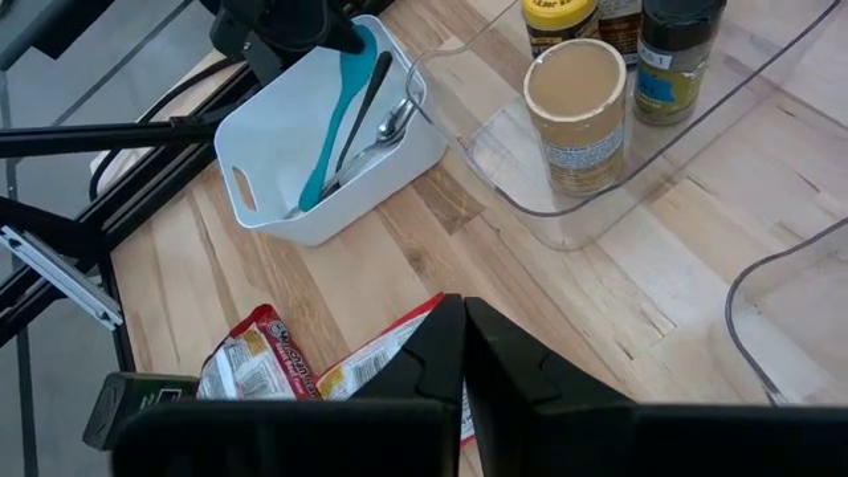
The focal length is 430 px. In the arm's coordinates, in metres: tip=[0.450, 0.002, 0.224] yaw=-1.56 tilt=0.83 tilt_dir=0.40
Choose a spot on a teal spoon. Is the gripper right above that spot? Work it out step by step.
Teal spoon: at (358, 64)
Spot straight below the gripper: (563, 379)
Gap right in the picture ~ -0.154 m
Gap up in the picture ~ 0.298 m
Picture right, in the arm's axes = (cos(yaw), sin(yaw)) = (cos(-1.56), sin(-1.56)) = (0.011, -1.000)
Picture up, in the arm's axes = (-sin(yaw), cos(yaw)) = (1.000, 0.011)
Move = gap right * picture right + gap up * picture up = -0.154 * (0.011, -1.000) + 0.298 * (1.000, 0.011) = (0.296, 0.157) m
New position = tip + move = (0.450, 0.002) + (0.296, 0.157) = (0.746, 0.159) m
Distance to move = sqrt(0.296**2 + 0.157**2) = 0.335 m
Lined up (within 0.02 m)? 0.335 >= 0.02, so no
